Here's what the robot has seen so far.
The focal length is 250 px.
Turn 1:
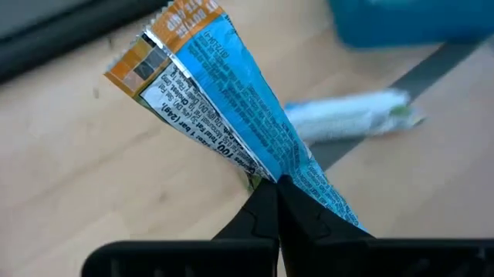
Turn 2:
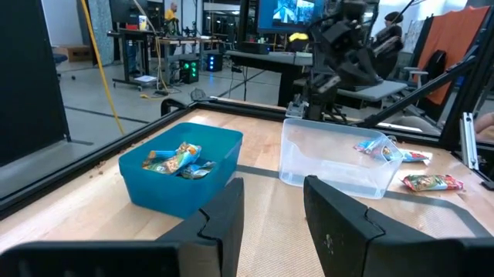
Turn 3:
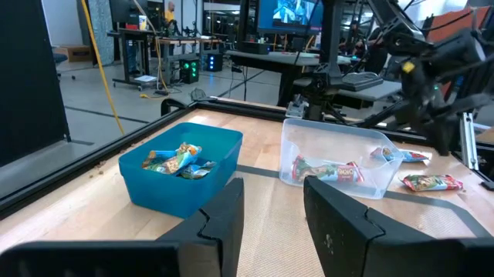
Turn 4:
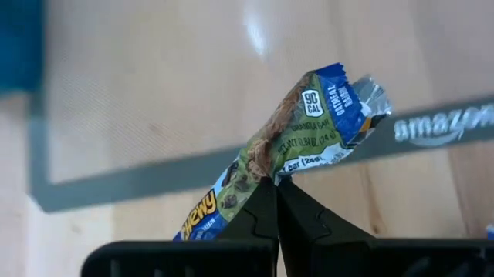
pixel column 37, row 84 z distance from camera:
23.8 cm.
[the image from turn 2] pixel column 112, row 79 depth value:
413.0 cm.
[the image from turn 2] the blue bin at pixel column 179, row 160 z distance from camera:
37.5 cm.
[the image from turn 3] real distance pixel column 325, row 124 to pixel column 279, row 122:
24.4 cm.
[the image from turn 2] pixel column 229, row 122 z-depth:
69.9 cm.
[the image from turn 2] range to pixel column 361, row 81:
50.1 cm.
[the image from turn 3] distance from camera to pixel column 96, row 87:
394.6 cm.
